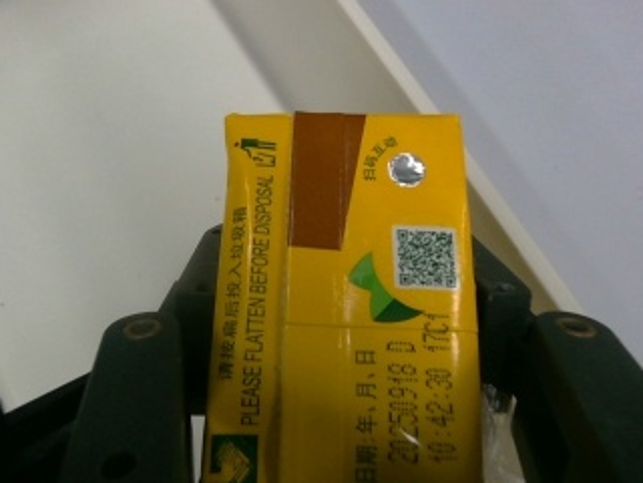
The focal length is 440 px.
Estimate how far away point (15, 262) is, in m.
0.198
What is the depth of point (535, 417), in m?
0.072
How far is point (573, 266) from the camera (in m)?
0.184
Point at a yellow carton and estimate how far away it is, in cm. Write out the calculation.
Location: (366, 389)
Edge pixels: (220, 297), (473, 297)
Size in the image = 473 - 220 = 253 px
Physical size ≈ 4.3 cm
Distance = focal length × physical size / size in the image = 440 × 4.3 / 253 = 7.5 cm
